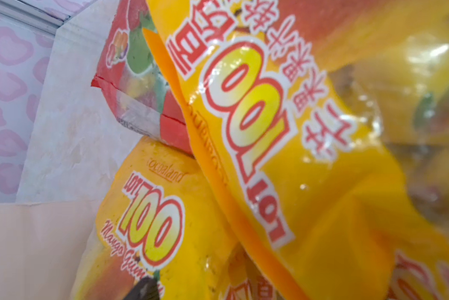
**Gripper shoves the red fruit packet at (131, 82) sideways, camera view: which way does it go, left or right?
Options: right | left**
left

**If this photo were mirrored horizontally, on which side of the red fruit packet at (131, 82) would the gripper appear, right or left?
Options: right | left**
left

